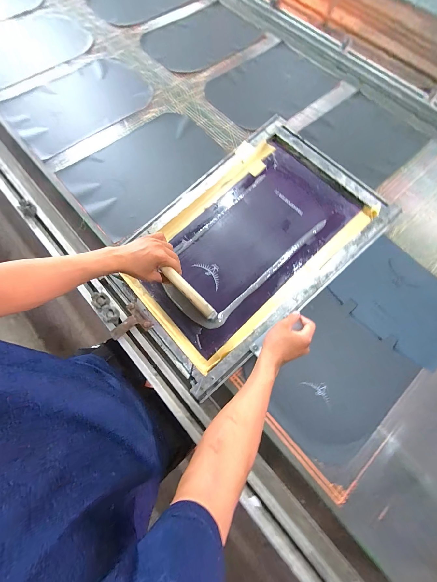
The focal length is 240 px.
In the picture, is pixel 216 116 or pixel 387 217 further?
pixel 216 116

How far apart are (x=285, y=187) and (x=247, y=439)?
58.7 centimetres

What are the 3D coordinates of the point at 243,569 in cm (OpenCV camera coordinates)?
(11.7, 129.3, 110.2)

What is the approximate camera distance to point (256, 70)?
0.940 meters

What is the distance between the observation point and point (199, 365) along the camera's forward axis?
21.23 inches

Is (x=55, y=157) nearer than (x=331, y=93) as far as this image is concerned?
Yes

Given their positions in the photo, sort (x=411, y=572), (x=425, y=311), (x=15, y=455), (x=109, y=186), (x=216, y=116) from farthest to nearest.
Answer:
(x=216, y=116) → (x=109, y=186) → (x=425, y=311) → (x=411, y=572) → (x=15, y=455)

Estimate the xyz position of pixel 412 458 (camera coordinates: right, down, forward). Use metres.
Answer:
(0.418, 0.363, 0.514)

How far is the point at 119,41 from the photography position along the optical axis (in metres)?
0.981

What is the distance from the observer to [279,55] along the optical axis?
3.097 feet

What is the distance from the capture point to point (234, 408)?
0.379 meters

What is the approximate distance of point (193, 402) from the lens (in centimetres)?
50.7

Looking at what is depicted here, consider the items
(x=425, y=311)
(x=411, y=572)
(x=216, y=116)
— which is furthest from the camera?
(x=216, y=116)

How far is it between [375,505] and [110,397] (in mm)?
576

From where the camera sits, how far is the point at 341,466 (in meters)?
0.500

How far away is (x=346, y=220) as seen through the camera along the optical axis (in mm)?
599

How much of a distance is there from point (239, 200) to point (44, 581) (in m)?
0.672

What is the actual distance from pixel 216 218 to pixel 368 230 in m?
0.370

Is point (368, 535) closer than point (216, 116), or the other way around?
point (368, 535)

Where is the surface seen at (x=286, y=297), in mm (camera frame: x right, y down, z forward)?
(156, 16, 550)

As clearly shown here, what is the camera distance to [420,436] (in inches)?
20.83

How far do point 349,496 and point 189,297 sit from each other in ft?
1.732

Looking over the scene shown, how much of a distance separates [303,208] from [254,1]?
1.290 m
